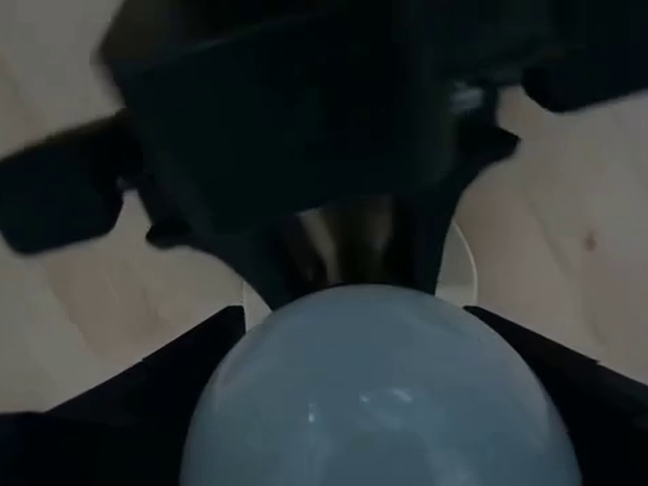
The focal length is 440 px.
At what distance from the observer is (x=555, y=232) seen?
191 millimetres

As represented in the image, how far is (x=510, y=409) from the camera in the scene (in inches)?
2.56

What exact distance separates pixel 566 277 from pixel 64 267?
0.772 feet

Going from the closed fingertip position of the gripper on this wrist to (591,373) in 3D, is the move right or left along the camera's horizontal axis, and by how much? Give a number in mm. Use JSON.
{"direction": "right", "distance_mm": 37}

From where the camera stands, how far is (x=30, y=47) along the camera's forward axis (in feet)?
0.629

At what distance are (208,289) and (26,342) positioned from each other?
105 mm

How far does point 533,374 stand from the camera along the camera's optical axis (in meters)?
0.072

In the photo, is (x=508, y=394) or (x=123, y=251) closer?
(x=508, y=394)

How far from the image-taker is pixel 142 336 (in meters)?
0.215

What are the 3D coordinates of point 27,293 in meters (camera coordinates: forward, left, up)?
(0.216, 0.151, -0.026)

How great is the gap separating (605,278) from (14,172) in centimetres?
22.5

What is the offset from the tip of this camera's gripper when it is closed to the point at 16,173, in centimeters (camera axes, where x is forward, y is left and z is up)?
(0.9, 9.2, 3.9)

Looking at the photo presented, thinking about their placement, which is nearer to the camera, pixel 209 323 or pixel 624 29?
pixel 209 323

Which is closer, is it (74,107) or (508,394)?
(508,394)

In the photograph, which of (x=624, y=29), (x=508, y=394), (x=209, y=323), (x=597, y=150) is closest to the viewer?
(x=508, y=394)

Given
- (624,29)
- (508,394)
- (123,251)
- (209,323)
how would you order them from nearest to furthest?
(508,394) → (209,323) → (624,29) → (123,251)

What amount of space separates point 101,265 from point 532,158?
7.97 inches

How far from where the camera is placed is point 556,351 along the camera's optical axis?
0.080 metres

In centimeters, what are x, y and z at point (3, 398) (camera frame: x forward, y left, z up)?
(22.9, 17.4, -8.5)

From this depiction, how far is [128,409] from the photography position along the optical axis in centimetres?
5.7

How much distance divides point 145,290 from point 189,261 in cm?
2.8

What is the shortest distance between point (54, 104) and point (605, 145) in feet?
0.789

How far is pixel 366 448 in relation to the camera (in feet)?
0.197

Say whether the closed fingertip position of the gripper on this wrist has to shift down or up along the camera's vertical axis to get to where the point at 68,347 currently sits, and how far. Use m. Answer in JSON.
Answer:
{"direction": "down", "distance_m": 0.035}

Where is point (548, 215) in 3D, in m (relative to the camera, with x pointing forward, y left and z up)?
(0.190, -0.096, 0.012)

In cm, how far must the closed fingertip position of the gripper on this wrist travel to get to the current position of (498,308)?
11.6

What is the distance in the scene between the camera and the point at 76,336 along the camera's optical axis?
21.8 cm
